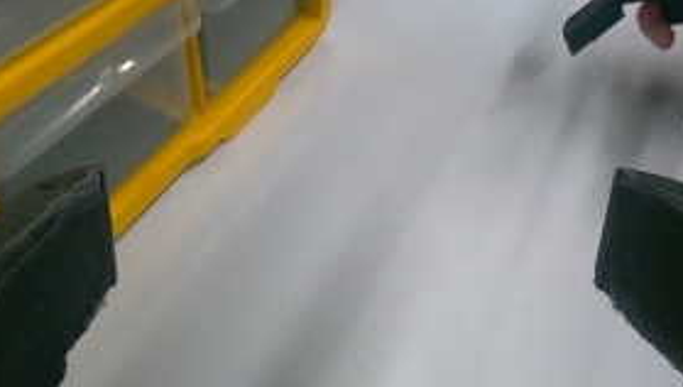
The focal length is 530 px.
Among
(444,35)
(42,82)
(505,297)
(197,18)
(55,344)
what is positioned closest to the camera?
(55,344)

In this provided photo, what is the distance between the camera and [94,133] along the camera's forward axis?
0.230 metres

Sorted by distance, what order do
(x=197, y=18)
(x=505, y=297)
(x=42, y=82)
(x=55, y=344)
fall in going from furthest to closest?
(x=505, y=297)
(x=197, y=18)
(x=42, y=82)
(x=55, y=344)

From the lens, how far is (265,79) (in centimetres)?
32.8

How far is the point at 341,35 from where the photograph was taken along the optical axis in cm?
40.0

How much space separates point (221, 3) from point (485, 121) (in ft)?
0.626

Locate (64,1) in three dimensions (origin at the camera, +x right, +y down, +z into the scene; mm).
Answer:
(-103, -71, 186)

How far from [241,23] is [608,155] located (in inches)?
9.53

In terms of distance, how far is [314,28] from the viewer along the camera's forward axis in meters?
0.369

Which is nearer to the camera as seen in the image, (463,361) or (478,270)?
(463,361)

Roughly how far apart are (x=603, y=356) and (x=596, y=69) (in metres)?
0.225

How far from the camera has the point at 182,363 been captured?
0.786ft

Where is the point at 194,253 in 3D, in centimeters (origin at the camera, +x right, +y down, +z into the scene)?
(-7.6, 3.1, 27.3)

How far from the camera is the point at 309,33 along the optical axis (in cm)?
36.6

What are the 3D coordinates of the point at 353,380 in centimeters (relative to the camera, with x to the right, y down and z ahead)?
(0.5, 8.3, 24.4)

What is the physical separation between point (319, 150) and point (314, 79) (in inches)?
2.66

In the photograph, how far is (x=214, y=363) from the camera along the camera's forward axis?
0.241 m

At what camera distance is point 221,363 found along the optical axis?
242mm

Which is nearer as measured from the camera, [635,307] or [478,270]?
[635,307]

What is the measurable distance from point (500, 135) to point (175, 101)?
0.671 feet

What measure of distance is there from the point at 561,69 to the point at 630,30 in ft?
0.296

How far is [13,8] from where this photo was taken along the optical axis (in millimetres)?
171

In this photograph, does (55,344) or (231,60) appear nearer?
(55,344)
